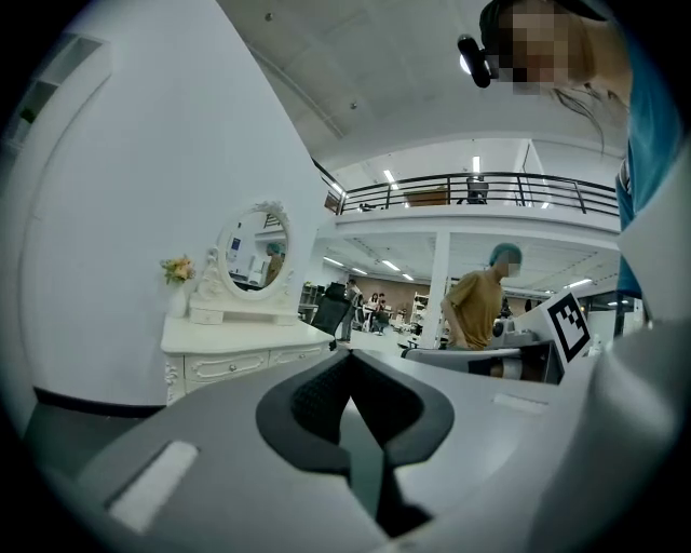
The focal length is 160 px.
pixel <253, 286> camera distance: 102cm
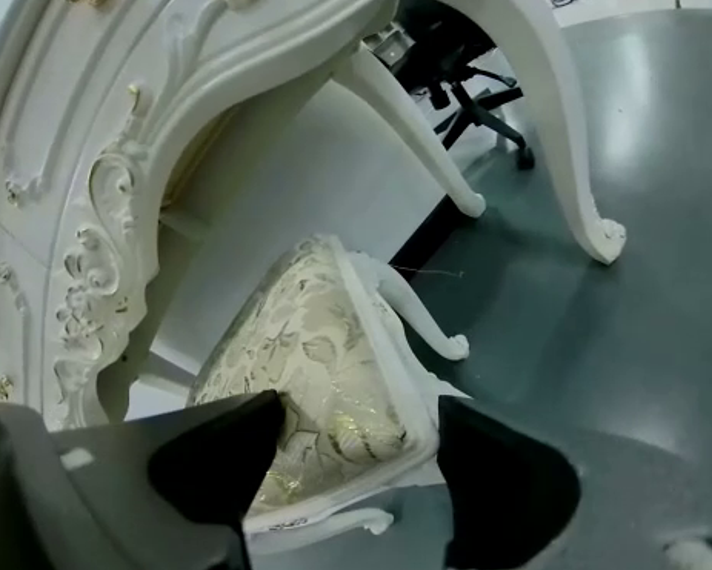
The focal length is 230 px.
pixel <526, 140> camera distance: 62cm
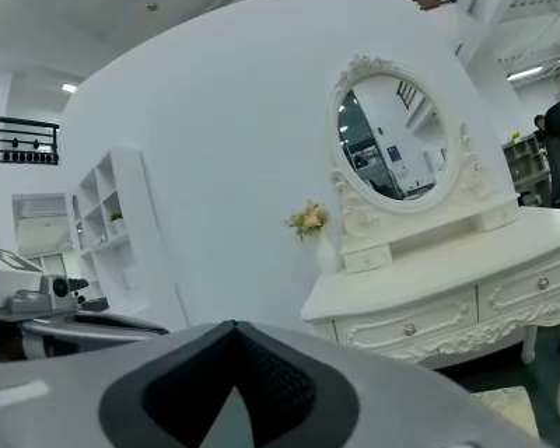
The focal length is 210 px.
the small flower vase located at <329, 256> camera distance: 88cm
